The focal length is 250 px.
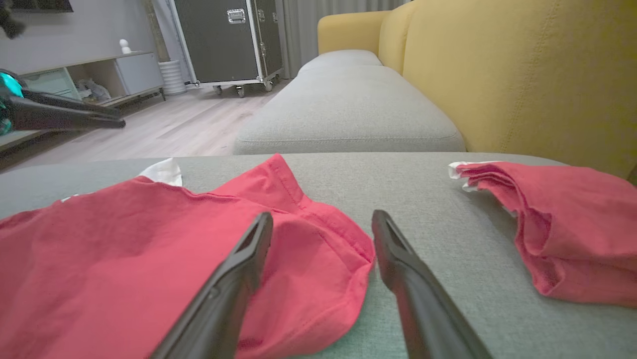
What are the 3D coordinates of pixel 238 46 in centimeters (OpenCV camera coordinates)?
(-73.7, -140.6, 223.3)

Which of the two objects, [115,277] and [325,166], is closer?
[115,277]

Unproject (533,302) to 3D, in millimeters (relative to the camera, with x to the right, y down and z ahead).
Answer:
(140, 67, 154)

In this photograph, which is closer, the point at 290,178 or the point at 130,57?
the point at 290,178

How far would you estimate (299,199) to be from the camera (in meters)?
0.237

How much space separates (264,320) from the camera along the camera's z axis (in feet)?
0.468

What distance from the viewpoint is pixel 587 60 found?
1.166 feet

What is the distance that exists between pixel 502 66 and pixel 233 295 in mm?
594

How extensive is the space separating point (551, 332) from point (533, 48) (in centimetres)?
46.0

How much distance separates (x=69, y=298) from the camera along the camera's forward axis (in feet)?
0.468

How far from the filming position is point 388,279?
8.4cm

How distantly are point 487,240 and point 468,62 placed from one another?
0.560 meters

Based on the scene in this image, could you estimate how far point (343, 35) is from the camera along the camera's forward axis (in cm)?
231.4

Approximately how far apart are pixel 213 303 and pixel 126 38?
3558 millimetres

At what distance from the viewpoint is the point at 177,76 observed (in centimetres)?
282.8

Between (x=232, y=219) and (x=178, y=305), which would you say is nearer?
(x=178, y=305)

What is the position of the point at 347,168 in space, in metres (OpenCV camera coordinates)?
(0.037, -0.040, 0.319)

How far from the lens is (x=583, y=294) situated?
0.486 ft

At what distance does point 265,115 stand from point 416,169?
1.509 feet

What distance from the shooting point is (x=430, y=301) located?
0.064 meters

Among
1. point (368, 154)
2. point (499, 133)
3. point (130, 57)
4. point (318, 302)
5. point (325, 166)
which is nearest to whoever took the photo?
point (318, 302)

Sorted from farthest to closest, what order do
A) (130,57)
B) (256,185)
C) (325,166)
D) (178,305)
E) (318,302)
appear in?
(130,57) > (325,166) > (256,185) > (318,302) > (178,305)

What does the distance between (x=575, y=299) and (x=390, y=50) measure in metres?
1.808
